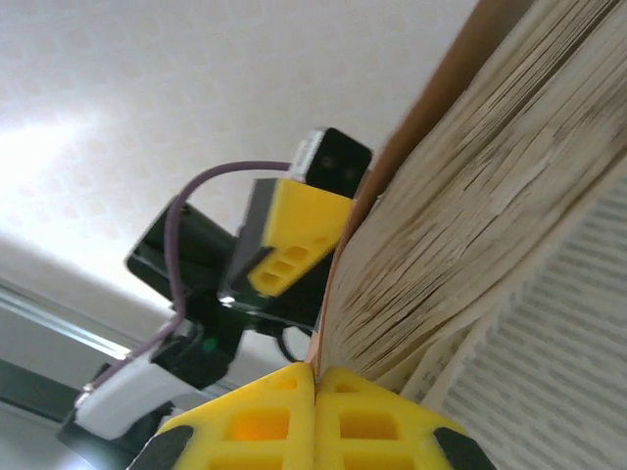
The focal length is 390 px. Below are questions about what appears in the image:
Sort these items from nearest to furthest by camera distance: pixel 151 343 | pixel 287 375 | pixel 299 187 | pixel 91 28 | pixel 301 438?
pixel 301 438, pixel 287 375, pixel 299 187, pixel 151 343, pixel 91 28

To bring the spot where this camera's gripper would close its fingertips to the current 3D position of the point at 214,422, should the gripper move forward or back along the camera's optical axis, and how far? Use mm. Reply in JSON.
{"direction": "back", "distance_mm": 28}

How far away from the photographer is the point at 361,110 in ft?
1.997

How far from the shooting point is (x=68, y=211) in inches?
25.74

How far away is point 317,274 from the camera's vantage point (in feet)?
0.742

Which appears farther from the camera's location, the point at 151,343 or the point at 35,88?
the point at 35,88

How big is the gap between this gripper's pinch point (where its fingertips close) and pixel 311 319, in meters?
0.128

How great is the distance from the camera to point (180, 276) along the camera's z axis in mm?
277

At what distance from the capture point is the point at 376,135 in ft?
2.051

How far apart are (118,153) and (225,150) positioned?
0.571 ft

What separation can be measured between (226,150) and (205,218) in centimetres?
35.8

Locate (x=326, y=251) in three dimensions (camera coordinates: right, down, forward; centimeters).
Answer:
(0.6, 0.6, 16.5)

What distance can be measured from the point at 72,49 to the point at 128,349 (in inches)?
20.86

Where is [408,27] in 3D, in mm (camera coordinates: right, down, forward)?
(141, -313, 568)

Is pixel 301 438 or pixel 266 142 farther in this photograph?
pixel 266 142

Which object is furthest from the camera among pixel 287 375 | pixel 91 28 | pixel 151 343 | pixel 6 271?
pixel 6 271

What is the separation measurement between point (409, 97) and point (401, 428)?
0.613 metres

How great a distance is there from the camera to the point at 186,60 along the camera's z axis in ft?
1.863

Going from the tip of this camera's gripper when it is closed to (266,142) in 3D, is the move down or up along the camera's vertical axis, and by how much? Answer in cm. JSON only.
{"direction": "up", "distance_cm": 19.0}

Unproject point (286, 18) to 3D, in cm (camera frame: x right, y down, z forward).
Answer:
(-3.9, -31.8, 55.3)

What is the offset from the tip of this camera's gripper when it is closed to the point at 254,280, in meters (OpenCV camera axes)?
(-0.028, -0.017, 0.083)

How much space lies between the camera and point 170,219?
0.262m

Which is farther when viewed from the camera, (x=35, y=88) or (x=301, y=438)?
(x=35, y=88)

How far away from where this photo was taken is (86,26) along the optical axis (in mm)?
548

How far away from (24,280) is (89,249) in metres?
0.149

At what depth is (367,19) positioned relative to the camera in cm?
56.1

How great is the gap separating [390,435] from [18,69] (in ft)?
2.403
